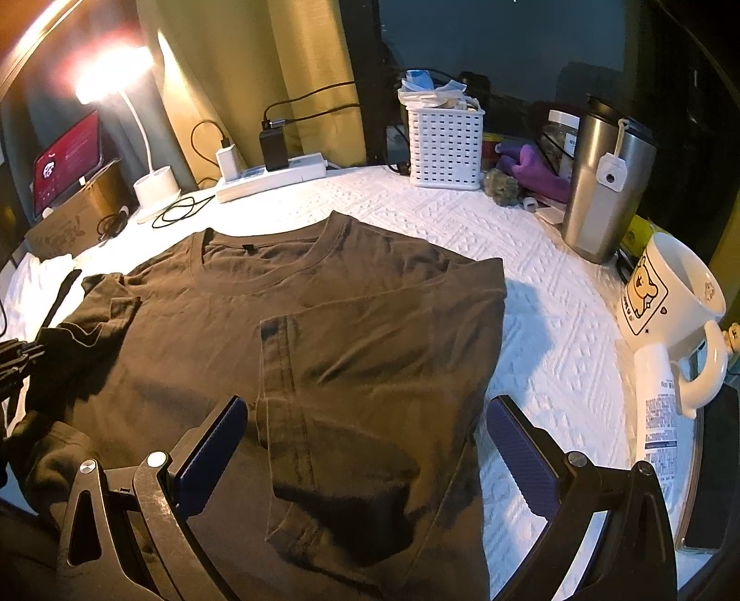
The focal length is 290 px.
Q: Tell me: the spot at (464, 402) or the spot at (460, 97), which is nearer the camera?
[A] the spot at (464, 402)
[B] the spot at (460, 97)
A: A
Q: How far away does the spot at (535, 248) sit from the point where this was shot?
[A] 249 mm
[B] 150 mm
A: A
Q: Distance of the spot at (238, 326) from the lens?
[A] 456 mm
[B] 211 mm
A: B
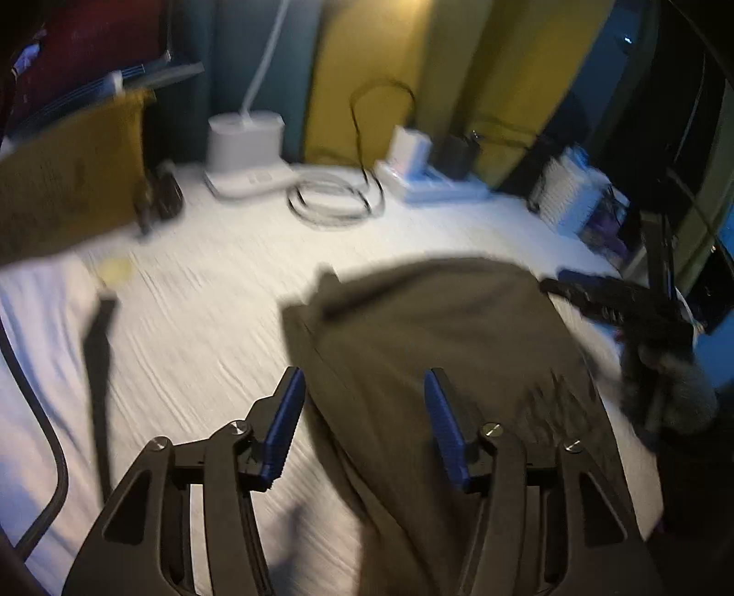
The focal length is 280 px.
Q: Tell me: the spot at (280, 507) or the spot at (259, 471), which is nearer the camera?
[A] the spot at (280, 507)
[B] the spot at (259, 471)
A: B
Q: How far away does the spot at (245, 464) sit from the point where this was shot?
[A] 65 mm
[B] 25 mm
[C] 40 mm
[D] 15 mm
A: A
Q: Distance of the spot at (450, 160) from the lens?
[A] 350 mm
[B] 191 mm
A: A
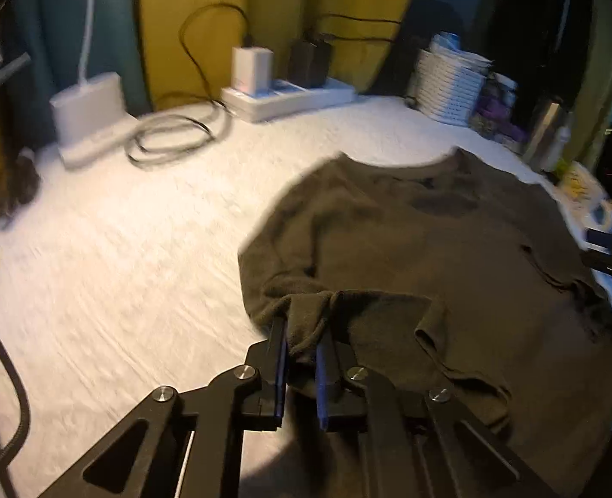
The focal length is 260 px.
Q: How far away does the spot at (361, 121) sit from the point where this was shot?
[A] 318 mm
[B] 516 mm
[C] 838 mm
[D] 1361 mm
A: A
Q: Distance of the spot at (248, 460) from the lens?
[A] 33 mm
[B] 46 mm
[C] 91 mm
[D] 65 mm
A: C
